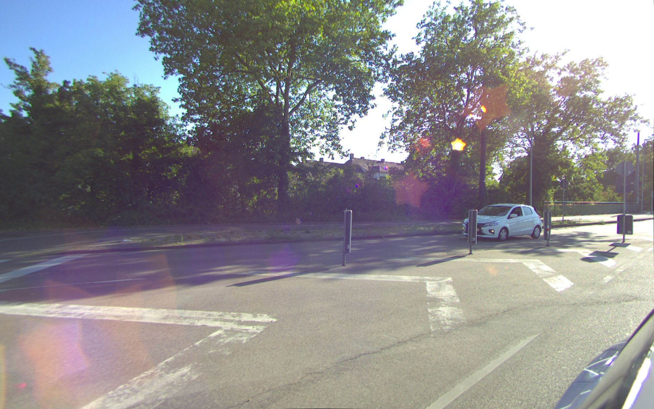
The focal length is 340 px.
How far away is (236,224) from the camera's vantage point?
17.0 meters

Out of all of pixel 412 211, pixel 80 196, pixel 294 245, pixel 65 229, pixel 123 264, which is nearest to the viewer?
pixel 123 264

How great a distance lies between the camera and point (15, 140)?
15.1m

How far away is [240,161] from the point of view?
17.8 metres

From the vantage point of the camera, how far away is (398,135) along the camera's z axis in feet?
87.7

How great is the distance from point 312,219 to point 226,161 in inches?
226

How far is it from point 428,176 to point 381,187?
21.4ft

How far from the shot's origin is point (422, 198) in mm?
23524

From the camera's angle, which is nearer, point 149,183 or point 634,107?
point 149,183

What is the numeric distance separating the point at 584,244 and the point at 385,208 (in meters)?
11.7

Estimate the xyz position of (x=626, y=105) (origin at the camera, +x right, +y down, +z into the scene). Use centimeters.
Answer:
(2326, -696, 2584)

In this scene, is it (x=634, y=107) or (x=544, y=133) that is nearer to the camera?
(x=634, y=107)

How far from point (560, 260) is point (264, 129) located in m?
13.7

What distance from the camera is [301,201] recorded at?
20.7 m

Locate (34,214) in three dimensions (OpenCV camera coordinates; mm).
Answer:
(-12912, 604, 15155)

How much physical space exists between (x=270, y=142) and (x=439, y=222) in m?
10.7

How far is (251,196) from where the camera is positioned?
62.9 feet

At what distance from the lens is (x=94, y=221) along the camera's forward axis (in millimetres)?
15894

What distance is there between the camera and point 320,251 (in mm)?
10113

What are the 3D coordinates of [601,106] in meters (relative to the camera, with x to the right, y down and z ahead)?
(21.88, -7.10, 26.49)

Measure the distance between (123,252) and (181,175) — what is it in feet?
31.5

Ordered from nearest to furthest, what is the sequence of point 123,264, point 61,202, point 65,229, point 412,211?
point 123,264 < point 65,229 < point 61,202 < point 412,211

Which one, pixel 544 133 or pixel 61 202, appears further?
pixel 544 133
